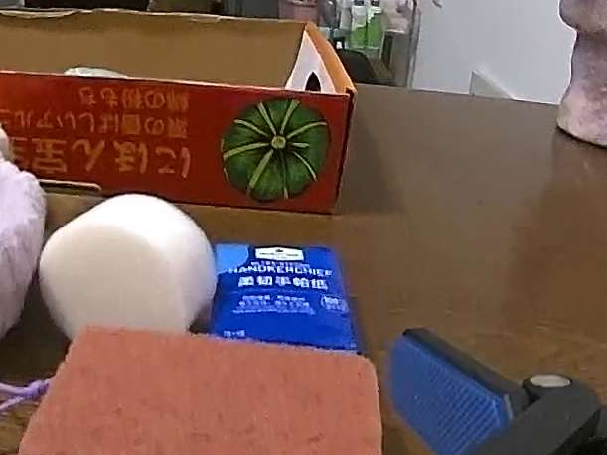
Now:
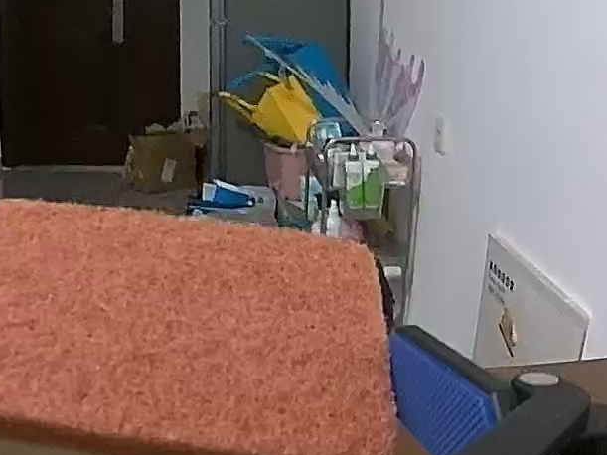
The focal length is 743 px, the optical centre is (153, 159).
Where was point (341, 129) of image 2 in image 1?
out of view
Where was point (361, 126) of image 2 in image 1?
out of view
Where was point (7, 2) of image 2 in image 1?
out of view
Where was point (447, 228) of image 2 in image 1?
[439, 72]
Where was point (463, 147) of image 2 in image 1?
out of view
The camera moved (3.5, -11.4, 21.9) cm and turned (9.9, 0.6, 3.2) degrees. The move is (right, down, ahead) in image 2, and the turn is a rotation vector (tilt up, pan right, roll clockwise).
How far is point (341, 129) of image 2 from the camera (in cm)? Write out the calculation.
Match in image 1: out of view, so can't triangulate
Estimated depth ≈ 220.1 cm
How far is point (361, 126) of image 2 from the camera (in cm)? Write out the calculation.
Match in image 1: out of view, so can't triangulate
Estimated depth ≈ 217.6 cm
